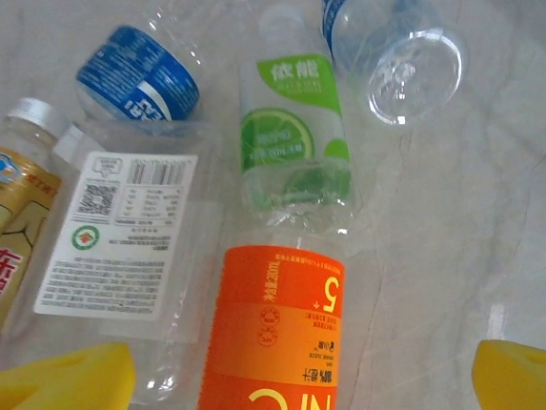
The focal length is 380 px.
**Question:** Based on the wrist camera image, which vertical direction must the end effector shift to point directly at the green-label bottle at column 291, row 143?
**Answer:** up

**Question:** How big is the sideways gap from the hand to the flattened white-label bottle at column 119, row 234, and which way (millimetres)?
**Answer:** 86 mm left

**Question:** How far ahead of the fingertips, in the direction they point, is the orange-label bottle at column 276, row 353 (millimetres)?
**Answer:** 37 mm

**Question:** Quick check: fingertips to the green-label bottle at column 291, row 143, along the approach axis, how far (millimetres)?
**Answer:** 115 mm

